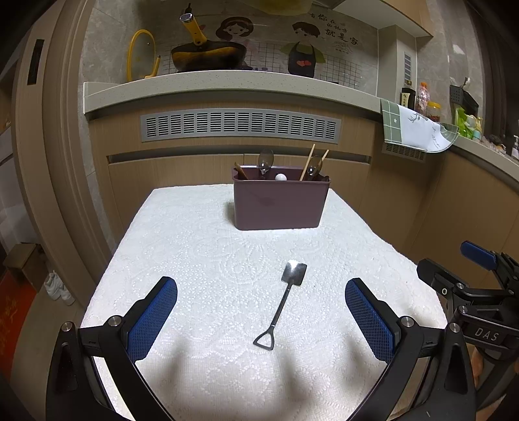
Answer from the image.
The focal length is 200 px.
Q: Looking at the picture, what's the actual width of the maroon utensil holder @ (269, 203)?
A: 17.8 centimeters
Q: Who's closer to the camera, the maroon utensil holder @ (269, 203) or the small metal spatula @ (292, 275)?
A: the small metal spatula
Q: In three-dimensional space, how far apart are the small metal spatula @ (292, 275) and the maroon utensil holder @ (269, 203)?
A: 14.1 centimeters
